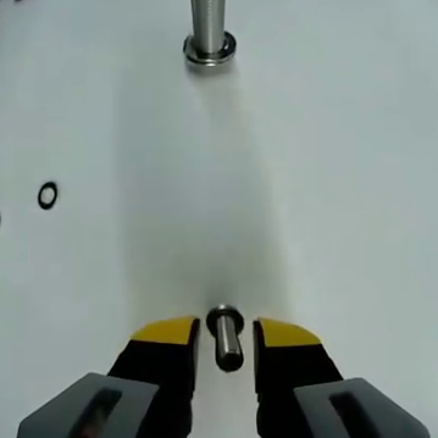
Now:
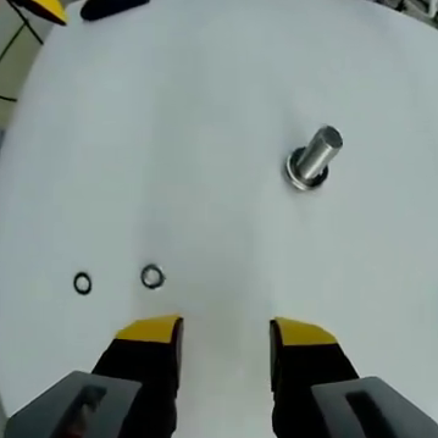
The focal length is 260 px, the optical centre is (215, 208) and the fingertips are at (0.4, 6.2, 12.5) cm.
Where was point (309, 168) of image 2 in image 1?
[207, 40]
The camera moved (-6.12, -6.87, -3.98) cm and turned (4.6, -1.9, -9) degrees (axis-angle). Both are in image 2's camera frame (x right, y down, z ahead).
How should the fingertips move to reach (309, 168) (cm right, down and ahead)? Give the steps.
In image 1: (207, 40)
Lens distortion: too large to triangulate
Depth by eye ≈ 18.1 cm
Right of the camera ≈ 6.9 cm
Down from the camera ≈ -2.9 cm
Offset = (right, down, depth) − fingertips = (6.9, -2.9, 18.1) − (0.4, 6.2, 12.5) = (6.5, -9.1, 5.6) cm
Would the fingertips close on that exact spot? no
